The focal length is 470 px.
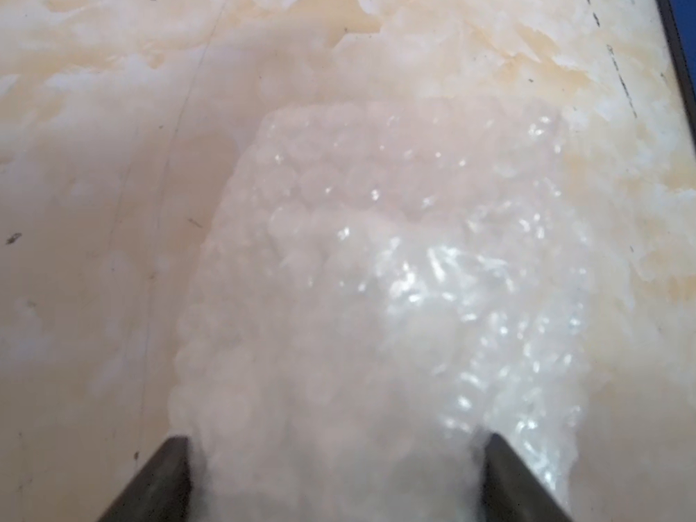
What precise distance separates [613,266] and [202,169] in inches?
7.13

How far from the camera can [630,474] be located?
199mm

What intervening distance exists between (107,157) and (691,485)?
254mm

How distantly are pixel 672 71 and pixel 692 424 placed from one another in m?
0.176

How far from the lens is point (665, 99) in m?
0.256

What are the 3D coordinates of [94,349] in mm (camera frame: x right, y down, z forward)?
(-72, 23, 134)

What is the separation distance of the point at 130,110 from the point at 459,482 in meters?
0.136

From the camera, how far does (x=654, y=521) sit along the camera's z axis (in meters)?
0.200

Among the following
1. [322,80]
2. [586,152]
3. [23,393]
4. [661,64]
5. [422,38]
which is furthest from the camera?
[661,64]

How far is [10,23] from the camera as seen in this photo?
13.6 cm

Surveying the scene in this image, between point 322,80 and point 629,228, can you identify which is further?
point 629,228

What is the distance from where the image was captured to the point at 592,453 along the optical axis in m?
0.194

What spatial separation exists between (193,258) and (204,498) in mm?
78

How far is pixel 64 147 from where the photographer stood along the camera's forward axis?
0.137m

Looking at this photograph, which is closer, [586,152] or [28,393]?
[28,393]

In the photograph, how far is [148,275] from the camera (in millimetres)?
142

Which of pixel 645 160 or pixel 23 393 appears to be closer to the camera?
pixel 23 393

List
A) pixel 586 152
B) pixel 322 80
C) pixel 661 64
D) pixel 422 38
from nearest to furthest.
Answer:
pixel 322 80, pixel 422 38, pixel 586 152, pixel 661 64

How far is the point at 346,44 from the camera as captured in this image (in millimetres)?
182

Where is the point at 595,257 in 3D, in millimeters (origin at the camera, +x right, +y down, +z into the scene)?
(109, -3, 214)

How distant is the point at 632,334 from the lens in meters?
0.214

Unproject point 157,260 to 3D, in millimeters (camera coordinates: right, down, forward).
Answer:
(-59, -1, 143)

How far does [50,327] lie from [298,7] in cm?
13.7
